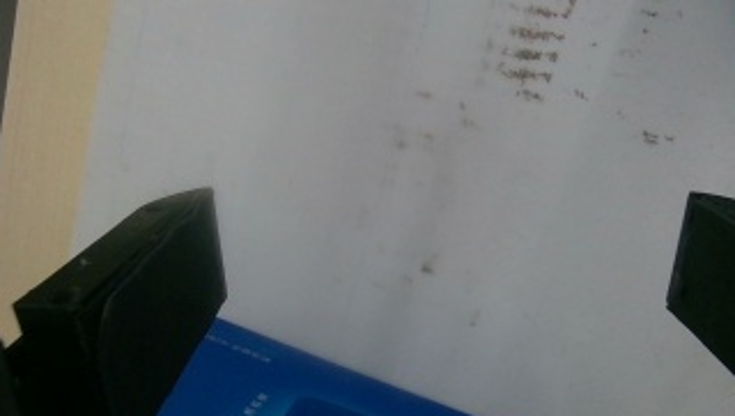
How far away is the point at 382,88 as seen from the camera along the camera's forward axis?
289mm

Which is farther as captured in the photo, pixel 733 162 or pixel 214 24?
pixel 214 24

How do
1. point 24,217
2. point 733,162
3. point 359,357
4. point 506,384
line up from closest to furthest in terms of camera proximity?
point 733,162 < point 506,384 < point 359,357 < point 24,217

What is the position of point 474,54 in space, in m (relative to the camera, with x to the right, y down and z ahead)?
(0.060, -0.086, 0.273)

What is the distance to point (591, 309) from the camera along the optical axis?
277 mm

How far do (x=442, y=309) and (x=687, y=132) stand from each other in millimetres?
167

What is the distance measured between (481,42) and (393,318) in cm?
17.0

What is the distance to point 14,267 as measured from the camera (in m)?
0.40

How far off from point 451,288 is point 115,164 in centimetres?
23.8

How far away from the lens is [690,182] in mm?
255

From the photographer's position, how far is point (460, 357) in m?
0.30

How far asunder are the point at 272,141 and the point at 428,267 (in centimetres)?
12.3

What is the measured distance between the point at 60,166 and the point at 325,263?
0.21 meters

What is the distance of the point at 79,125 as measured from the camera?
0.36 meters

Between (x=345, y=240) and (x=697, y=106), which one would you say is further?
(x=345, y=240)

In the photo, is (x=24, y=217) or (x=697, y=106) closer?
(x=697, y=106)

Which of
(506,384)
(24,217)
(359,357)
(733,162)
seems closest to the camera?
(733,162)

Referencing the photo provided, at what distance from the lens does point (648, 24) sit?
0.25m

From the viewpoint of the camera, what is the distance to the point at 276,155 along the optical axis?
31.2 cm

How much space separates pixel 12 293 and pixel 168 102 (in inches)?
8.38

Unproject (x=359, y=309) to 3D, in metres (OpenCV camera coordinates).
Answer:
(-0.004, 0.063, 0.313)

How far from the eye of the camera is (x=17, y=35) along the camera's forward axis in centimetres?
35.9

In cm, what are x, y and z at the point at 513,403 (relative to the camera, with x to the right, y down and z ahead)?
(8.8, 11.7, 29.7)
